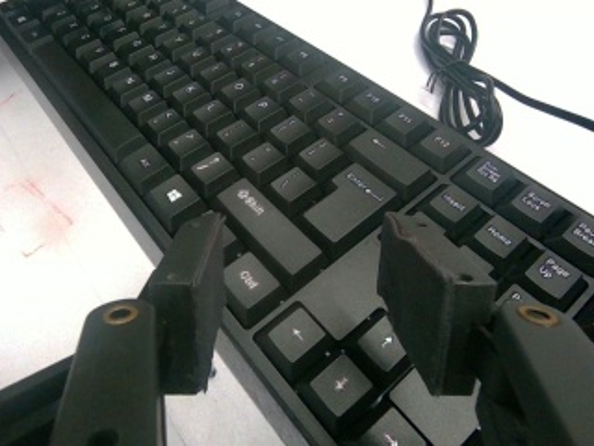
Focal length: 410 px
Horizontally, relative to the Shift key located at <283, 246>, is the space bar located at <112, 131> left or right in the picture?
left
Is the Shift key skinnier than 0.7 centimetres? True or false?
false
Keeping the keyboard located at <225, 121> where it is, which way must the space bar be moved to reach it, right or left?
right
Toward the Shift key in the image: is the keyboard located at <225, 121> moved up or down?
down
